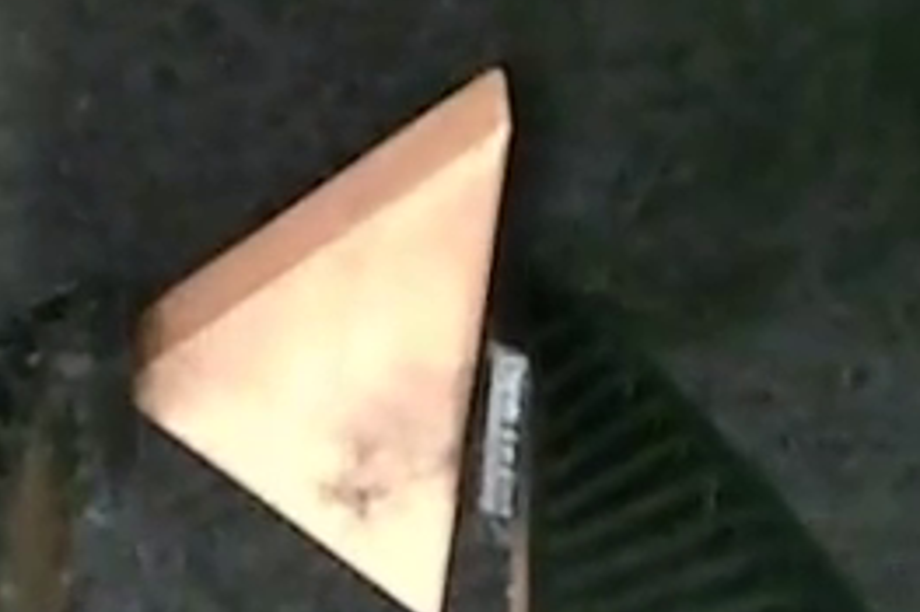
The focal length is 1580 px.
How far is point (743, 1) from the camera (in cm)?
10.1
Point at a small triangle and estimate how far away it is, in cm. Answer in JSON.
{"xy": [309, 358], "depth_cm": 11.3}
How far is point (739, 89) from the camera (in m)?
0.105
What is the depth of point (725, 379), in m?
0.121
